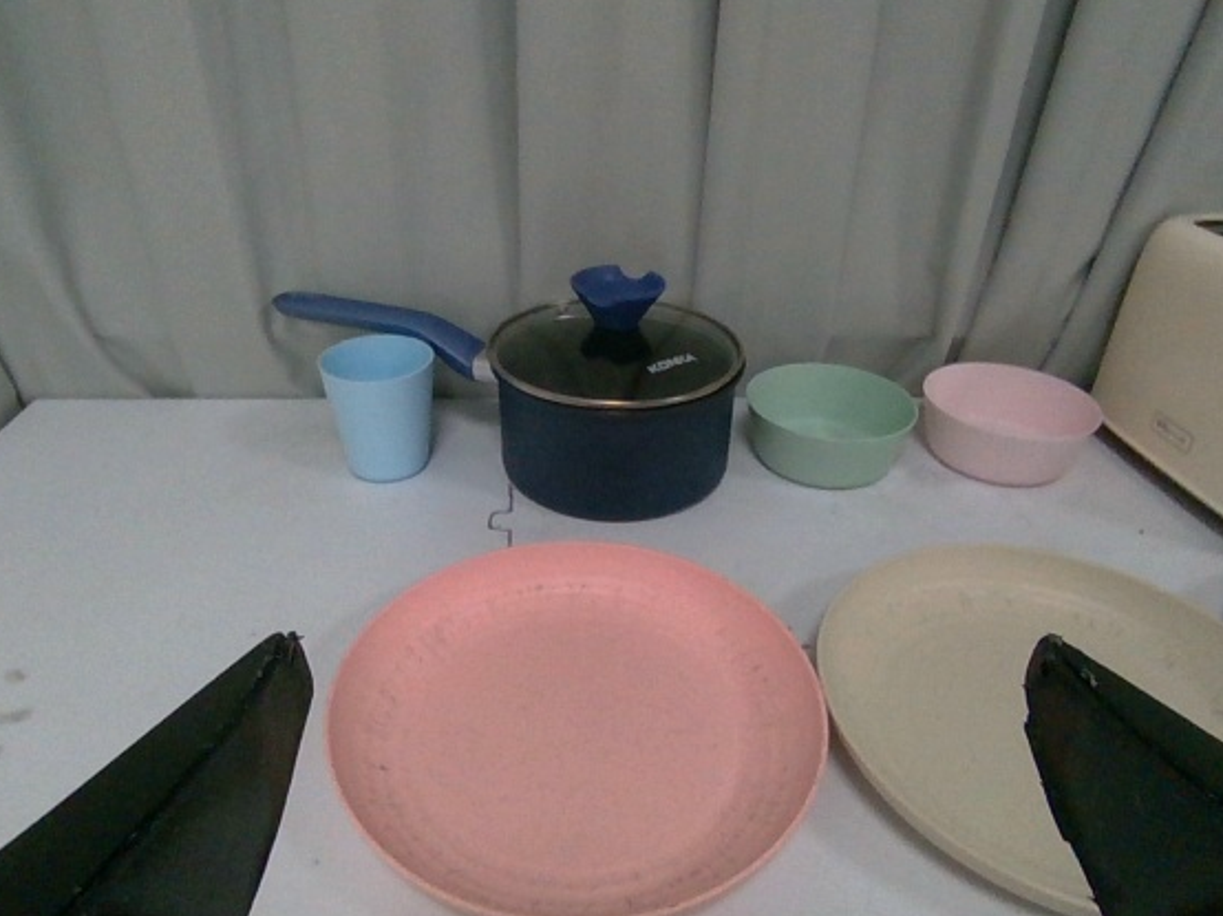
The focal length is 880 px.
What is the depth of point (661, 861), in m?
0.361
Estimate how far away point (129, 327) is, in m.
0.664
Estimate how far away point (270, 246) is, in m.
0.626
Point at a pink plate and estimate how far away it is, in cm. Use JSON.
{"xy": [575, 729], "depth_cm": 42.1}
